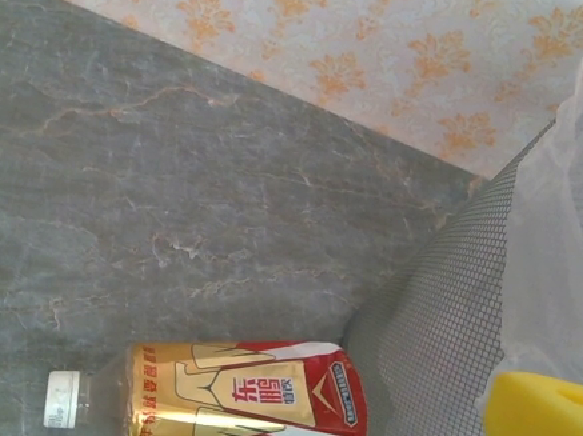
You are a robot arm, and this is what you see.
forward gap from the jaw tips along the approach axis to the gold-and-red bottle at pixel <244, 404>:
14.2 centimeters.
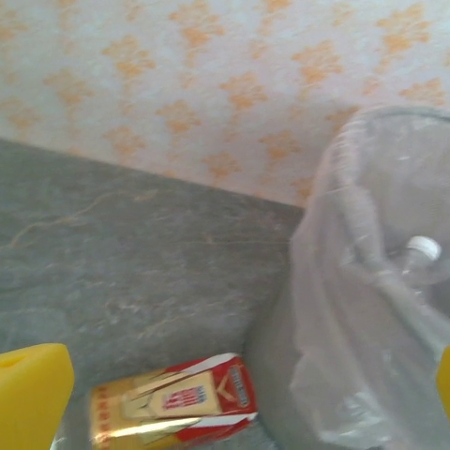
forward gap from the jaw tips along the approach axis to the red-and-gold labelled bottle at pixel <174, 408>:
14.0 centimeters.
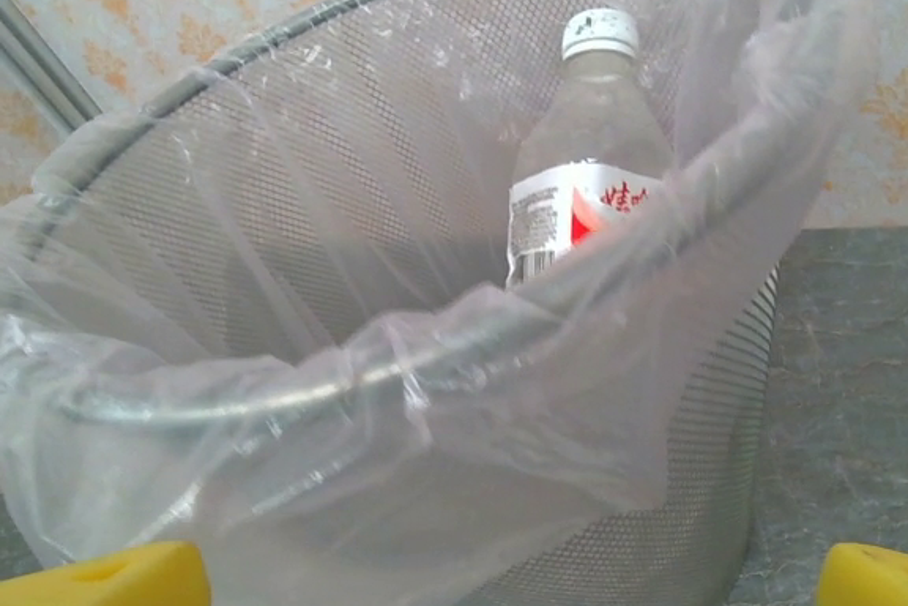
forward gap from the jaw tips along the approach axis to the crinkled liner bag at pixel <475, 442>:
2.4 centimeters.
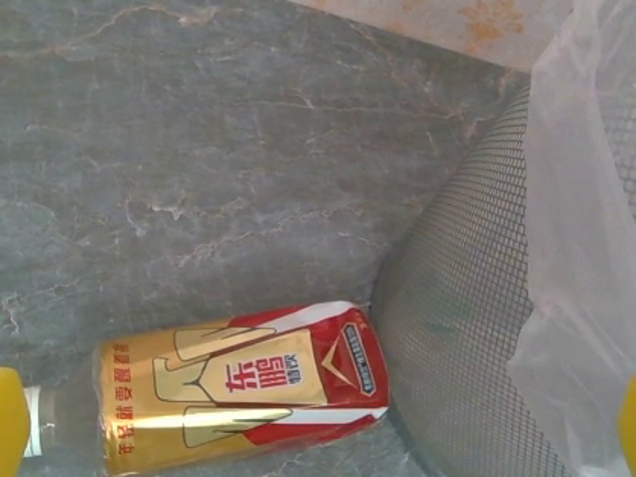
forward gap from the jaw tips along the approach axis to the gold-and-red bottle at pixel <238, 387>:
14.0 centimeters.
